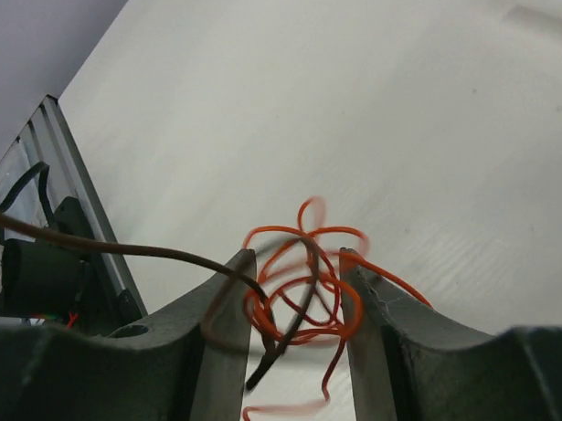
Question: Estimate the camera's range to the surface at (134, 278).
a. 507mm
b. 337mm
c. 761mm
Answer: b

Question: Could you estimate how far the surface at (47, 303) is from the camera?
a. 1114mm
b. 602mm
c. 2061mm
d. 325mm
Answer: d

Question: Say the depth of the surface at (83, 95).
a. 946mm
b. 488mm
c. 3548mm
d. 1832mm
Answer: b

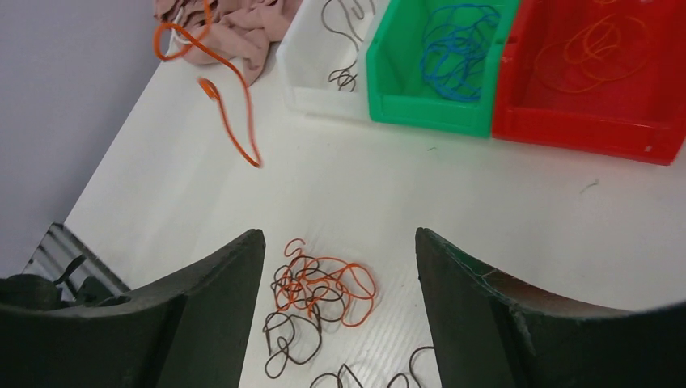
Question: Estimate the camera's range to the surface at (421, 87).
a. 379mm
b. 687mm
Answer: a

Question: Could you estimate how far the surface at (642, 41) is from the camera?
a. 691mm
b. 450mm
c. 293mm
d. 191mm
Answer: c

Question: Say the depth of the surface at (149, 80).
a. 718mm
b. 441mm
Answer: a

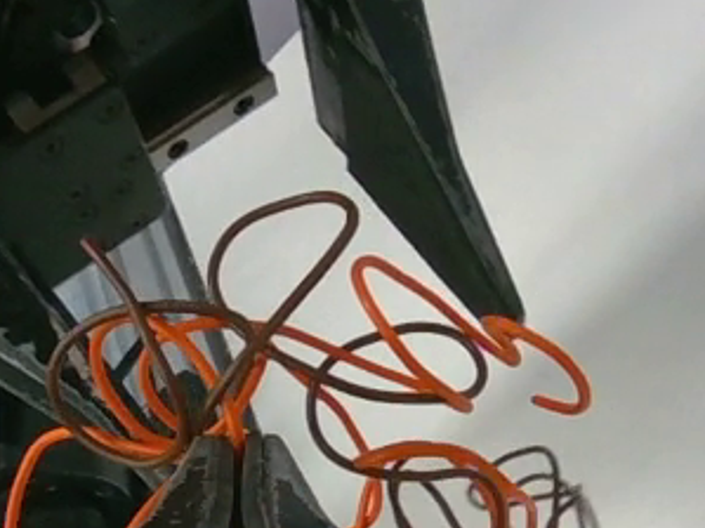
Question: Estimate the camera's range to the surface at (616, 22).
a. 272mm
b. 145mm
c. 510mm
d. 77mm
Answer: c

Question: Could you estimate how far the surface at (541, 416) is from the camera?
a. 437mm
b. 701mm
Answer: a

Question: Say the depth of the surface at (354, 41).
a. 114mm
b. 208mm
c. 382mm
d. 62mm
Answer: b

